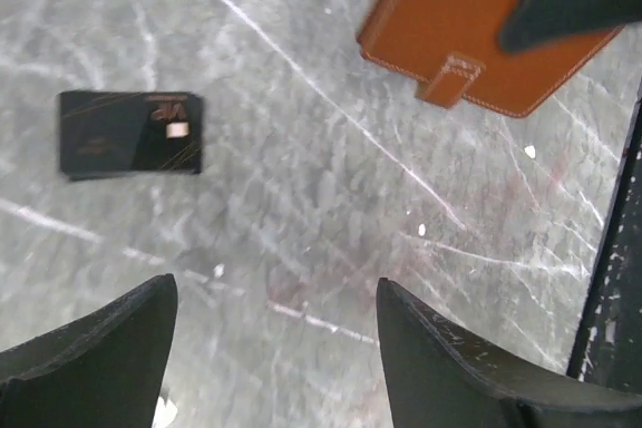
The TCP must translate sideways to align with the brown leather card holder at (445, 1), by 7.4 centimeters right.
